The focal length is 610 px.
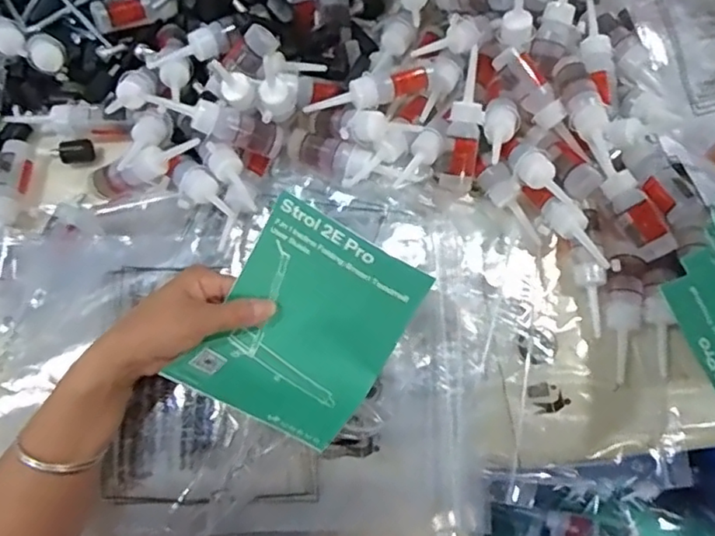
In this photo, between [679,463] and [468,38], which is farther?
[468,38]

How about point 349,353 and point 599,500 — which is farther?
point 599,500

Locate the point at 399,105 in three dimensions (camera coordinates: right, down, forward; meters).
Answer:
(0.036, -0.139, 0.521)

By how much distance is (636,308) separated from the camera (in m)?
0.47

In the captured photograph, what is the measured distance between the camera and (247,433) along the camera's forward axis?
18.27 inches

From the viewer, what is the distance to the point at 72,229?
0.49 metres

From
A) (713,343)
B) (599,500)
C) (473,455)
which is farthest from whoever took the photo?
(599,500)

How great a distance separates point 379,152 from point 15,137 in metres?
0.32

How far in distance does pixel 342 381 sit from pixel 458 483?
0.12 metres

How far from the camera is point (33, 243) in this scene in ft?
1.60

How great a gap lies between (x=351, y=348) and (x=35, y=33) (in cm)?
38.6

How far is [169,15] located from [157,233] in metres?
0.20

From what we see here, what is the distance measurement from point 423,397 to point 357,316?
0.09m

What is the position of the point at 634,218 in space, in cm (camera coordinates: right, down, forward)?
(20.8, -3.7, 45.7)

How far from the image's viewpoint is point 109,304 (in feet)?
1.64

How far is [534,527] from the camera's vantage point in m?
0.89

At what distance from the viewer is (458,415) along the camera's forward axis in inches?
18.33

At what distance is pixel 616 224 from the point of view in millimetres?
479

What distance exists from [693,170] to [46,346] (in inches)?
21.24

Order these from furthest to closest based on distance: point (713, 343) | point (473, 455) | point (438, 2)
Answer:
point (438, 2) → point (473, 455) → point (713, 343)

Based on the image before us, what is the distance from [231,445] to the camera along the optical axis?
18.30 inches

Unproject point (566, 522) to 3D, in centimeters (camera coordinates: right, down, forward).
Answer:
(29.9, 36.5, 87.5)

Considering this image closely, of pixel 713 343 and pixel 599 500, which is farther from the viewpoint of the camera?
pixel 599 500
